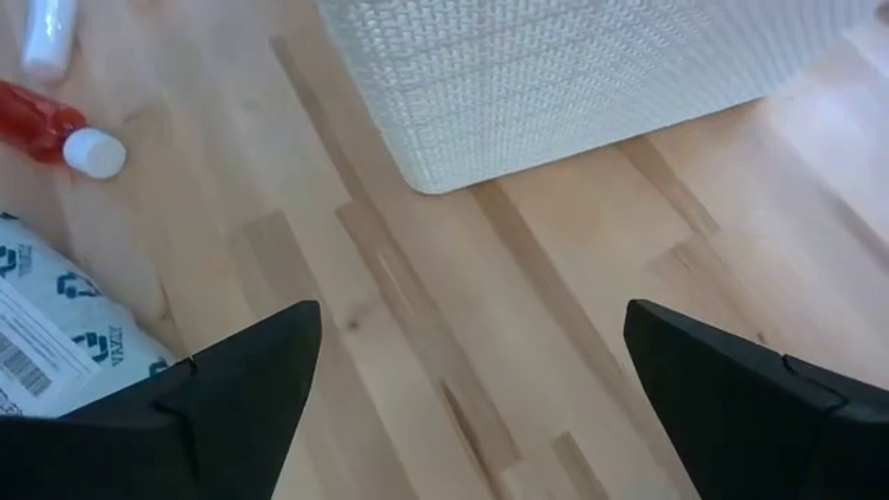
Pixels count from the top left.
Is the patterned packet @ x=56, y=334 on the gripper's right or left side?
left
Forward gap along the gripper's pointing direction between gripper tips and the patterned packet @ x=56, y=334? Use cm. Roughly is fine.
The patterned packet @ x=56, y=334: 11 centimetres.
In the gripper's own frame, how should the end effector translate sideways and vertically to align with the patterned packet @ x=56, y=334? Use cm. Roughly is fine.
Move 21 centimetres to the left and 7 centimetres down.
